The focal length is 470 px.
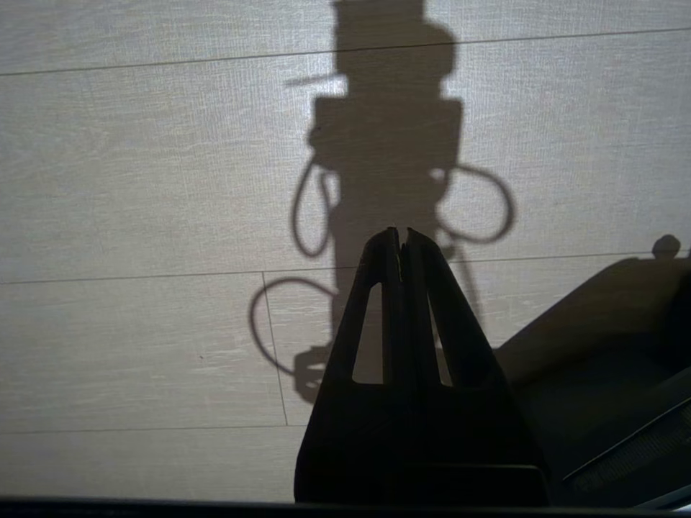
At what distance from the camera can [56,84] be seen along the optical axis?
1.348 ft

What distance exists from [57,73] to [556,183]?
1.467 ft

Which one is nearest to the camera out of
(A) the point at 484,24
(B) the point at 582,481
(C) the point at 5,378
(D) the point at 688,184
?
(B) the point at 582,481

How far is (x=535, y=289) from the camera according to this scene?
461 millimetres

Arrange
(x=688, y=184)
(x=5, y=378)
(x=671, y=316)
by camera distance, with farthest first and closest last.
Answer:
(x=5, y=378) → (x=671, y=316) → (x=688, y=184)

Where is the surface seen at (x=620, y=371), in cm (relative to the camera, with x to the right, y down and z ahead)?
(26.6, 10.9, 44.4)

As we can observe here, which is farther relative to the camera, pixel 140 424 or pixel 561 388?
pixel 140 424

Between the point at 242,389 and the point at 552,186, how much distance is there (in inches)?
15.06

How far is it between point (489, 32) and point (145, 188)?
0.331m

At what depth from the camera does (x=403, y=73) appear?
39.4cm

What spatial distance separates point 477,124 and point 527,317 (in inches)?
7.94

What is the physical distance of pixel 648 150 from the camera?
0.407 m

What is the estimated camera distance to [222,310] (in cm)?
48.5

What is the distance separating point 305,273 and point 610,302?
307 millimetres

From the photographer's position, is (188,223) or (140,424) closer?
(188,223)

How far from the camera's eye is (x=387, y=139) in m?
0.414

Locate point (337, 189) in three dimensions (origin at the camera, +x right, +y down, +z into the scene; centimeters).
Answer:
(-0.7, -6.4, 43.3)

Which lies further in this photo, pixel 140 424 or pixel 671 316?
pixel 140 424

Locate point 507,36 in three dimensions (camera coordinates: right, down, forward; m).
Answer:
(0.132, -0.181, 0.379)

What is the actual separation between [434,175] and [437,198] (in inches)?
0.85

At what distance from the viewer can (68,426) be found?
1.829ft

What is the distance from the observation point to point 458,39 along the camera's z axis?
38.2cm

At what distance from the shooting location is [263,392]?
52.3 cm
